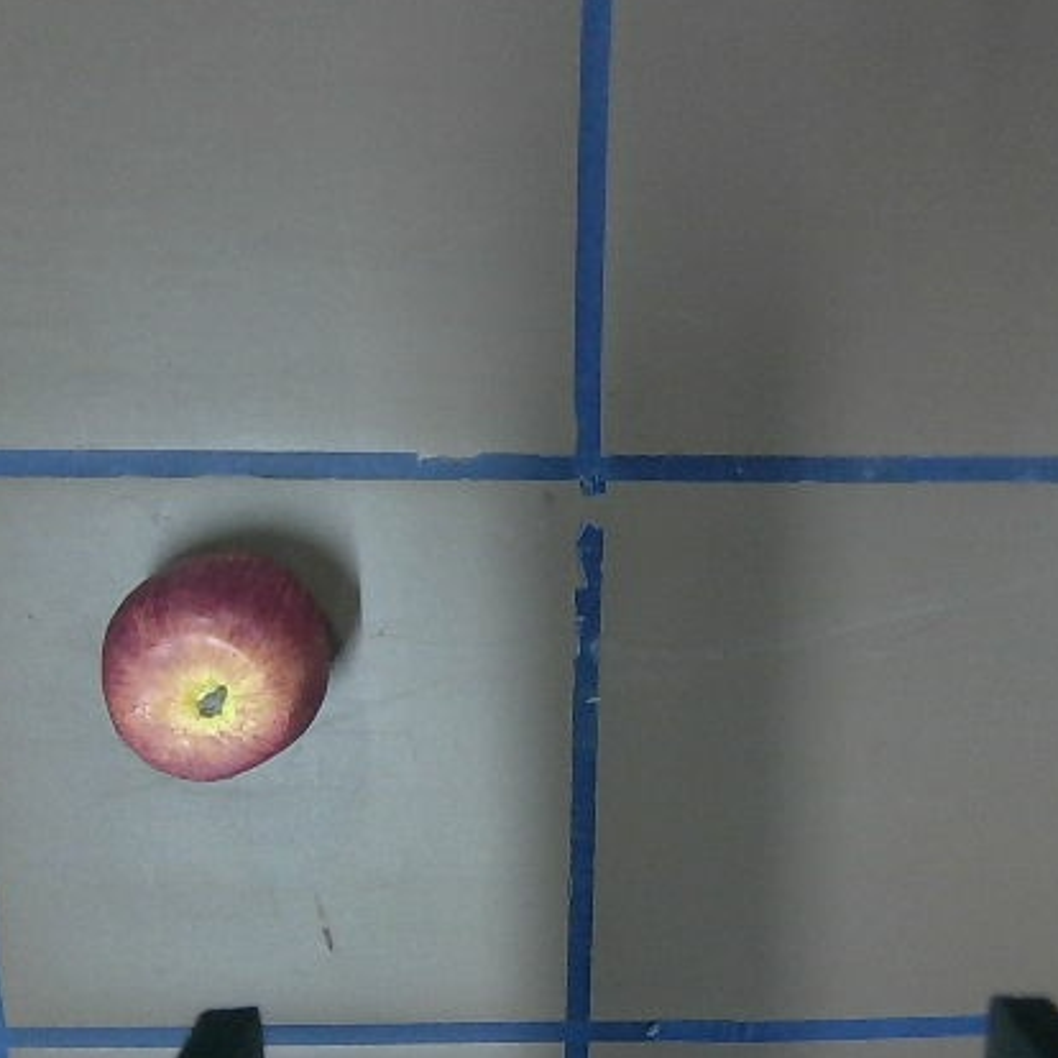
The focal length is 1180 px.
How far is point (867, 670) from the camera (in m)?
0.458
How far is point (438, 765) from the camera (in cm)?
46.2
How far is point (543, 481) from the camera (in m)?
0.435
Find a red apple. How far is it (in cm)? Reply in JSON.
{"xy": [215, 663], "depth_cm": 38.3}
